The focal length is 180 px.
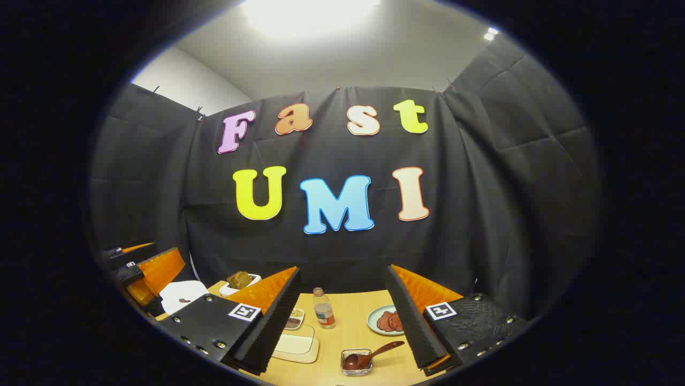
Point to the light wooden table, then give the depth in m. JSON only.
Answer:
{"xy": [353, 316], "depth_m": 0.520}

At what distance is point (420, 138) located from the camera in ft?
3.015

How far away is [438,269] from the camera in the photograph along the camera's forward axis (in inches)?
30.52

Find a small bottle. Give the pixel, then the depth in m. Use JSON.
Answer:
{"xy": [324, 308], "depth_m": 0.440}

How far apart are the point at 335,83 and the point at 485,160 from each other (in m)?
2.092

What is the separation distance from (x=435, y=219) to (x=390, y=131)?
625mm

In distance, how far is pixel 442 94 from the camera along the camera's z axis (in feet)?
3.080

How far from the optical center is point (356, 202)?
857 millimetres

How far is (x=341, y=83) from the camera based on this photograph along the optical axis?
1856mm

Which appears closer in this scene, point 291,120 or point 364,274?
point 364,274

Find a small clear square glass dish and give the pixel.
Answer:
[356,362]

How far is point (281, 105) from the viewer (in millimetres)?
959

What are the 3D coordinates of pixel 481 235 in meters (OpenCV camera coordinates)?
(0.686, 0.223, 0.637)

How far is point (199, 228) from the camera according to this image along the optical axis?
75.2cm

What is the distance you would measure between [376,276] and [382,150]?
776 mm

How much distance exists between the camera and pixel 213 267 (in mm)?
754

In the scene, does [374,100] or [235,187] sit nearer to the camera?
[235,187]

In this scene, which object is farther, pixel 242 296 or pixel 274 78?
pixel 274 78

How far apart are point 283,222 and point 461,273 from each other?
1014 millimetres

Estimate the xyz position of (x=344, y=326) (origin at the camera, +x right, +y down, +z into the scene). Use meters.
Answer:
(-0.001, 0.539, 0.459)
